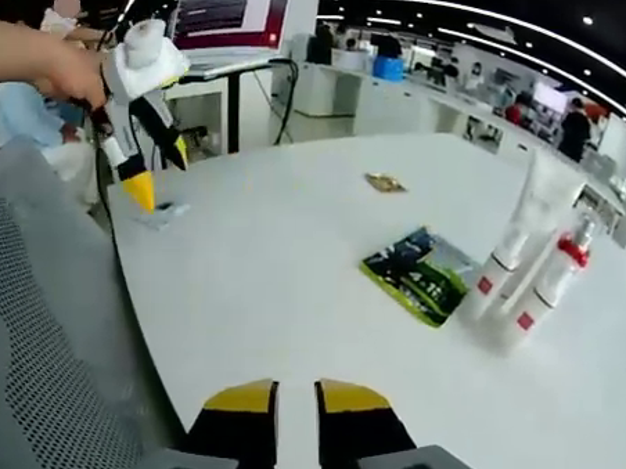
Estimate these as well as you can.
Estimate how far from the lens the spot at pixel (186,43) is. 60.9 centimeters
Estimate how far from the lens the spot at pixel (302,245) is. 34.4 centimeters
Estimate how far from the lens the spot at pixel (281,345) is. 23.2 centimeters
Estimate how far from the lens the spot at pixel (301,282) is. 29.4 centimeters
Estimate how far from the lens the spot at pixel (305,296) is. 28.0 centimeters
Estimate how far from the lens the spot at pixel (382,65) is. 266.8 centimeters
Please compute the straight-line distance between the spot at pixel (302,245) and the spot at pixel (186,43). 67.5 centimeters
